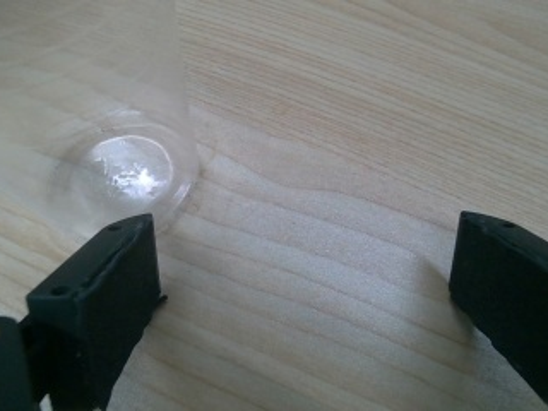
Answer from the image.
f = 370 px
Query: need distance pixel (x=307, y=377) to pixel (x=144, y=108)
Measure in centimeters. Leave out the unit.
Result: 10.6
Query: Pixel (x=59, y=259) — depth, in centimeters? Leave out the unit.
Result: 10.8
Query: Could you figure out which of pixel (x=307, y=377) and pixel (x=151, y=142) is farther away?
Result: pixel (x=151, y=142)
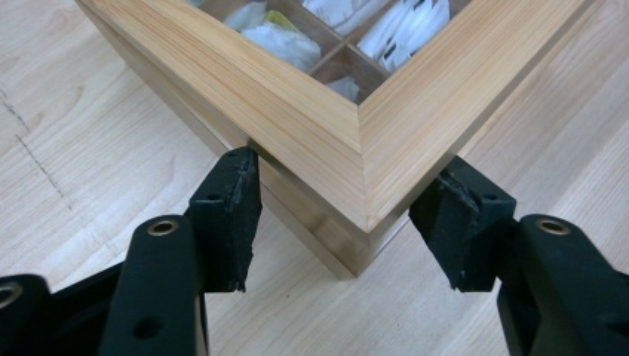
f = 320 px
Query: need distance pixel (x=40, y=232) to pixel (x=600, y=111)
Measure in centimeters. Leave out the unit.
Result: 39.2
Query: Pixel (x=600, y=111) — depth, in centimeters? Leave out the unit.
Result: 23.3
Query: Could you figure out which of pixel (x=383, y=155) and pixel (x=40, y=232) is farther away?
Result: pixel (x=40, y=232)
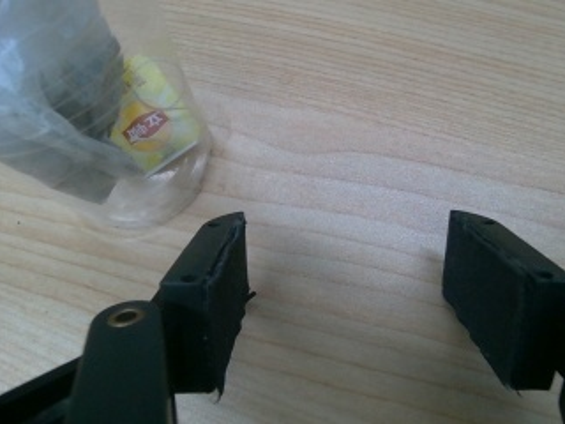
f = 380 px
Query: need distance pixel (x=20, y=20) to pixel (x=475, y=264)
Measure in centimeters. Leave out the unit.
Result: 10.5
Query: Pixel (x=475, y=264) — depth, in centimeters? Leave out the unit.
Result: 7.8
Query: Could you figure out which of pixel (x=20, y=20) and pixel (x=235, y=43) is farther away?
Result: pixel (x=235, y=43)
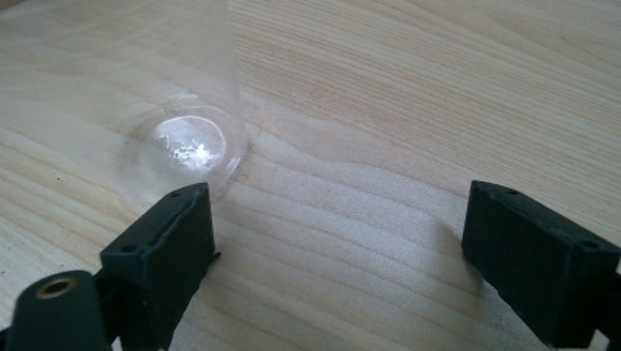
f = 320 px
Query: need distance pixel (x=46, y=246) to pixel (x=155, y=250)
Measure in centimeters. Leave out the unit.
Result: 7.3
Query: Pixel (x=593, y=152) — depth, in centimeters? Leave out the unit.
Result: 12.3
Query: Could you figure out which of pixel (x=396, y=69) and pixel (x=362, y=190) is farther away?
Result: pixel (x=396, y=69)
